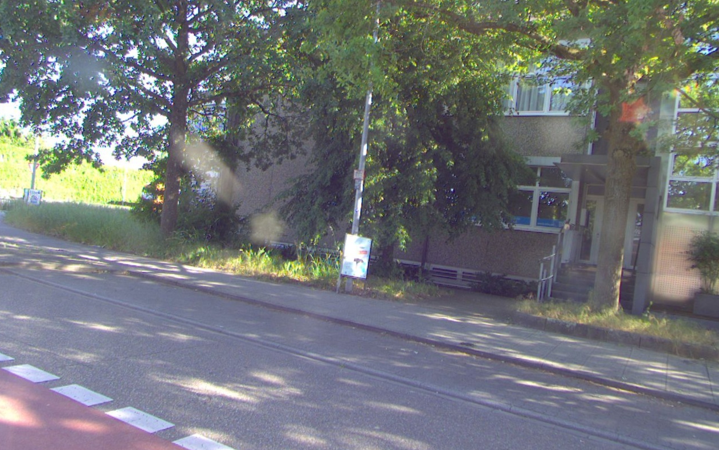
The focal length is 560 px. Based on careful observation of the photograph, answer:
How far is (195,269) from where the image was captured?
43.2ft

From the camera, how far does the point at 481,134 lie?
14.8 meters

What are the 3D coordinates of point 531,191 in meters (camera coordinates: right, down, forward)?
(5.81, -1.09, 19.37)

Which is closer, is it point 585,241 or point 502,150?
point 502,150

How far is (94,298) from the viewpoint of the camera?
29.9 feet

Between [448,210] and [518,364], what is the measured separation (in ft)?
31.0

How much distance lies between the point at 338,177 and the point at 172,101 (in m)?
8.15

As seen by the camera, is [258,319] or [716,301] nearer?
[258,319]

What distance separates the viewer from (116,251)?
15.1 meters

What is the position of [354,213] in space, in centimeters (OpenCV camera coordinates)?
(-11, -24, 1224)

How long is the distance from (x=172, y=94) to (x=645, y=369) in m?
16.8

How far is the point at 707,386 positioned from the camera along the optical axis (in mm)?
7553

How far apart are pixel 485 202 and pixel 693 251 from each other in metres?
6.65

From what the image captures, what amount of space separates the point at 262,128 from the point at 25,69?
10.7 metres

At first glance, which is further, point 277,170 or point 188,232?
point 277,170

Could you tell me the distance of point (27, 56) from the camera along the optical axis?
1532cm

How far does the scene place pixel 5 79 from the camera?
15418 millimetres

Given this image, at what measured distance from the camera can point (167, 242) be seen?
15.7m

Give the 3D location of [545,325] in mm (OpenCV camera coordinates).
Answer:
(3321, 1739, 10218)

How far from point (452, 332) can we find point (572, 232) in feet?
25.8

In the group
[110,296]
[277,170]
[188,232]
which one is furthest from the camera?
[277,170]

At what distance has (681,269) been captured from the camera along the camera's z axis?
1700 centimetres

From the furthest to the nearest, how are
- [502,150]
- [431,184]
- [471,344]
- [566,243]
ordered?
[566,243], [502,150], [431,184], [471,344]
